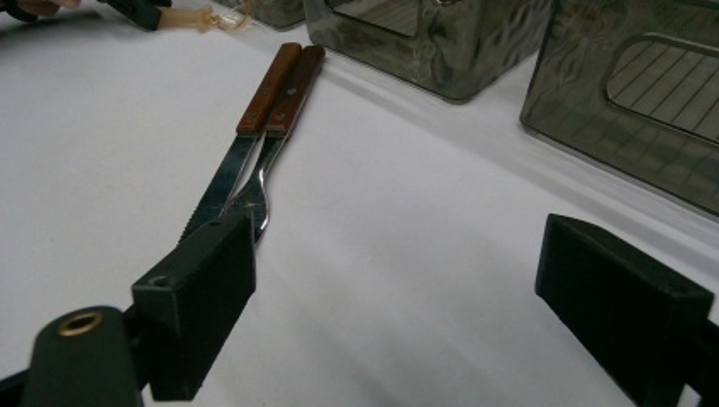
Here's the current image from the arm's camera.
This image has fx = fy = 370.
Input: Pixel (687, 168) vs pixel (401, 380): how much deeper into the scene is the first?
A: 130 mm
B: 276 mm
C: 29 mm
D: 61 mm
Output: C
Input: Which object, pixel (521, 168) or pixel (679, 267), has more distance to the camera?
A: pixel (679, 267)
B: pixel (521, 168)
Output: B
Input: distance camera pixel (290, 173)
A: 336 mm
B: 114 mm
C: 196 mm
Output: C
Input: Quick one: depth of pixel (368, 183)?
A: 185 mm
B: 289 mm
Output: A
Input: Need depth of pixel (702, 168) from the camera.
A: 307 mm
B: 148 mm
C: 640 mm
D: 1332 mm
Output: B
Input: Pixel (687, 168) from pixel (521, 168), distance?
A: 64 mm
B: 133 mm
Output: A
